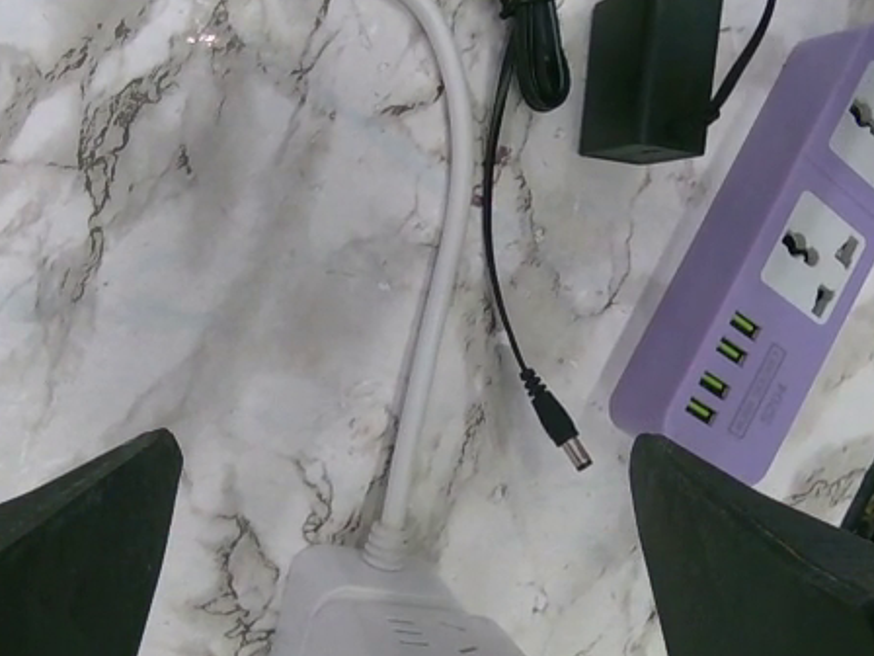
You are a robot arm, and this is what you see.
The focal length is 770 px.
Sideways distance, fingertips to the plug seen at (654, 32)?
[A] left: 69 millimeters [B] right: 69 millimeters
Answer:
[B]
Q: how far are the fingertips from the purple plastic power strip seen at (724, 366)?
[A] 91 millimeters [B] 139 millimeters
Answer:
[B]
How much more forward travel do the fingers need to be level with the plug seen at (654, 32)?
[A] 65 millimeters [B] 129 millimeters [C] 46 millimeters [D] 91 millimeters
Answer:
[B]
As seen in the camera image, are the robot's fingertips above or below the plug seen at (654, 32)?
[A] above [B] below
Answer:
[B]
